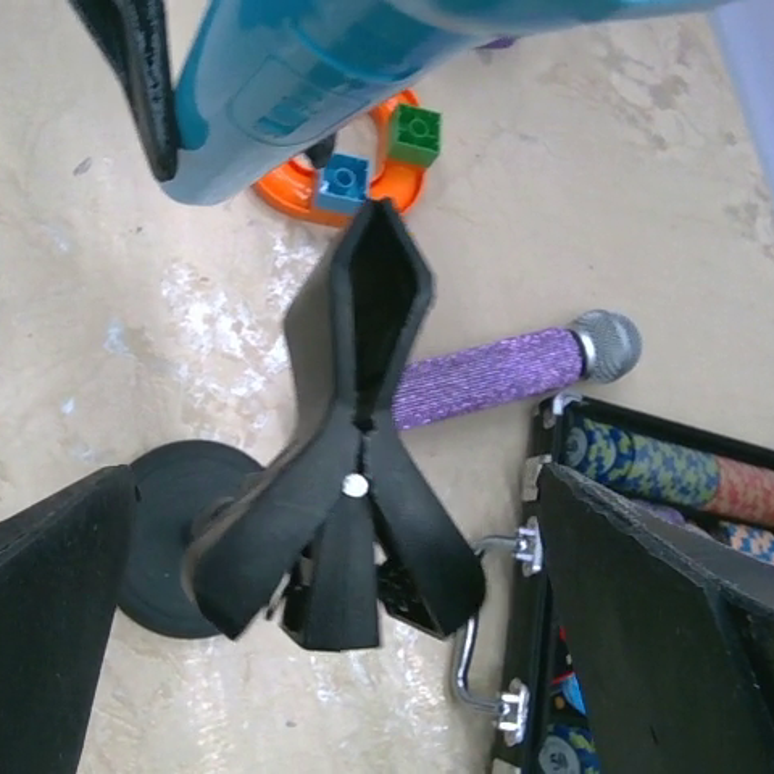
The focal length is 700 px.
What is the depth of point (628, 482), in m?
0.450
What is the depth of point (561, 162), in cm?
54.3
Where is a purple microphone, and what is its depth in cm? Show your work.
Position in the image: (524, 366)
Endpoints: (508, 338), (522, 398)
Size in pixels = sqrt((522 - 508)**2 + (398 - 338)**2) = 62 px
Physical size ~ 3.9 cm
Depth = focal length * physical size / size in pixels = 700 * 3.9 / 62 = 44.0 cm
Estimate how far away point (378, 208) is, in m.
0.124
